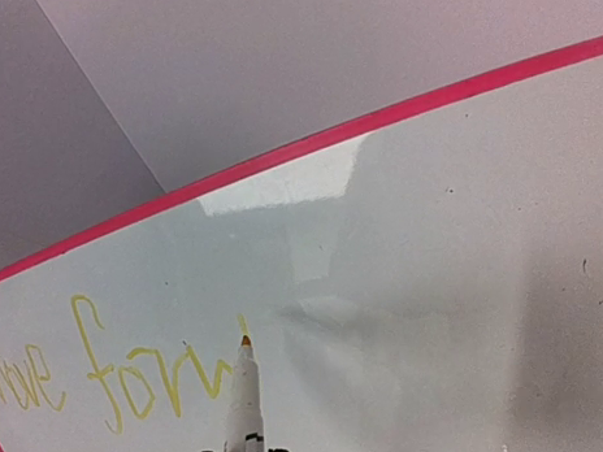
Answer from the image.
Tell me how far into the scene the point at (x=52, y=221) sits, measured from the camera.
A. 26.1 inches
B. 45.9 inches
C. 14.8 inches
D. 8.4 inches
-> A
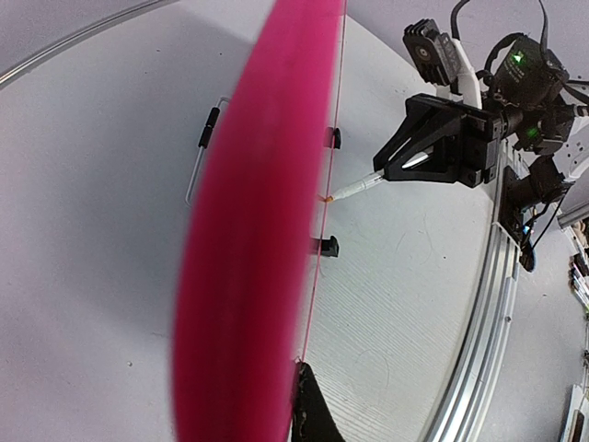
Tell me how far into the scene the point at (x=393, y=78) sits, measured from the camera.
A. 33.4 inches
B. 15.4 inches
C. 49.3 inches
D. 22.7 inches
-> D
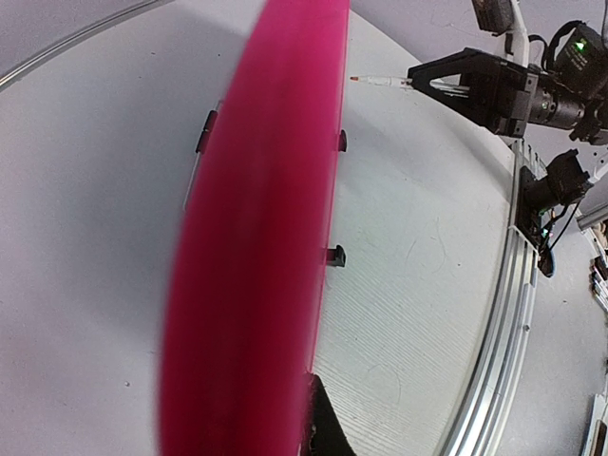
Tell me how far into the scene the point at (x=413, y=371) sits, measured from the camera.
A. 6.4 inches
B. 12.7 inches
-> B
